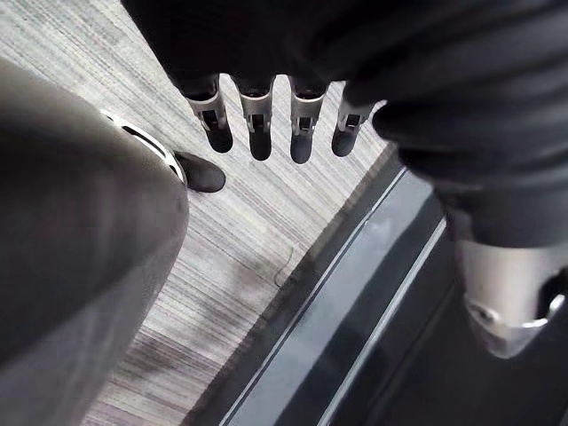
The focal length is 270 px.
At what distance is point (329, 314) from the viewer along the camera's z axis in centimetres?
56.6

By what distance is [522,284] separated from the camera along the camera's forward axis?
7.9cm

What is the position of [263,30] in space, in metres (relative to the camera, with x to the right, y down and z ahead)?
(-0.007, -0.045, 0.065)

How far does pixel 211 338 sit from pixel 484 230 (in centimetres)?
64.2

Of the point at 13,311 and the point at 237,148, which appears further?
the point at 237,148

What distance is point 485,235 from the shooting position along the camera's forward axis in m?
0.074

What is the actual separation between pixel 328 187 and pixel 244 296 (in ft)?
1.100

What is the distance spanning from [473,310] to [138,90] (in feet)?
1.972

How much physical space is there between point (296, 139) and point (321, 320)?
1.555 feet

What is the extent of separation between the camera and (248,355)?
0.601 m

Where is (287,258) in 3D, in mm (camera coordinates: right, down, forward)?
(-13, 92, 660)

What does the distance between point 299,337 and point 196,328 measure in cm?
23.2

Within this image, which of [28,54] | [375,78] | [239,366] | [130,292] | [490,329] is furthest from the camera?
[239,366]

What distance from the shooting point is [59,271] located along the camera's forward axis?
8.3cm

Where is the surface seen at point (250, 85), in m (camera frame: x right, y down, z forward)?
(-0.017, -0.056, 0.111)

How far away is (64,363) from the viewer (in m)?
0.094

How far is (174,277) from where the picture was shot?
0.567m

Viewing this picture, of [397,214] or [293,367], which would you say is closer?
[293,367]

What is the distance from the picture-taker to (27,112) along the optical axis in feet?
0.295

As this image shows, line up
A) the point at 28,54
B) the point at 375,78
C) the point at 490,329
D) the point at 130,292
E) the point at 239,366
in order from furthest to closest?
1. the point at 239,366
2. the point at 28,54
3. the point at 130,292
4. the point at 490,329
5. the point at 375,78

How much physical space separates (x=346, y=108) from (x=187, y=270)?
1.767ft

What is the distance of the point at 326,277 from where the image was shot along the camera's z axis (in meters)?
0.556

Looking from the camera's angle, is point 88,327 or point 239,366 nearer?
point 88,327
